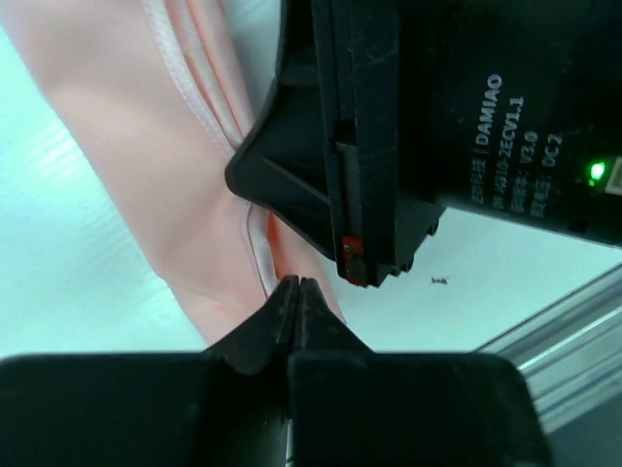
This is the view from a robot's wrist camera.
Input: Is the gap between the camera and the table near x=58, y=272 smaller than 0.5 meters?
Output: Yep
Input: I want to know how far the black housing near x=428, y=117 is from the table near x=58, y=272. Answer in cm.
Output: Best guess: 20.3 centimeters.
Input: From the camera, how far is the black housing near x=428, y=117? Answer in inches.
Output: It's roughly 3.4 inches from the lens.
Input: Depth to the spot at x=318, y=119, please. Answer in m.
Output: Somewhere near 0.121 meters.
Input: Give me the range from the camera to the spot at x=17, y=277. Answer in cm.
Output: About 19.7 centimeters from the camera.
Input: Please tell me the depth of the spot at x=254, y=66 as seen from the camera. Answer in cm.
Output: About 18.1 centimeters.
